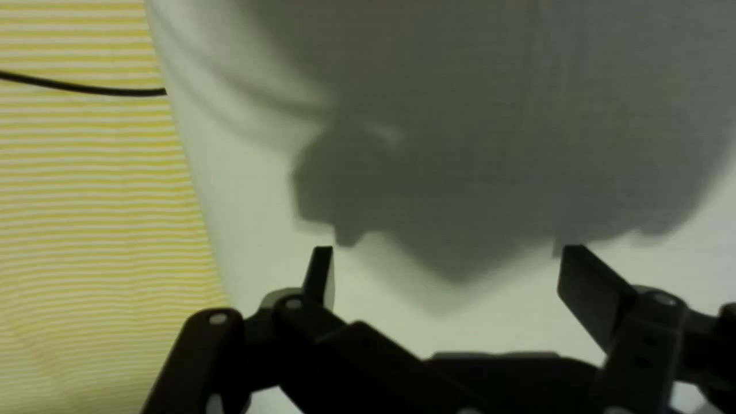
Prompt: Does the surface at [320, 115] fall at a range of less than 7 centimeters from the camera? Answer yes or no.
Response: no

Prompt: Does the pillow seen at [253, 190] fall at a range of less than 9 centimeters from the camera? Answer yes or no.
Response: no

Prompt: Does the surface at [20, 113] fall at a range of less than 50 centimeters from the camera? Answer yes or no.
Response: yes

Prompt: Does the surface at [330, 209] fall at a range of less than 30 centimeters from the camera? Answer yes or no.
Response: yes

Prompt: Does the surface at [520, 187] fall at a range of less than 30 centimeters from the camera? Answer yes or no.
Response: yes

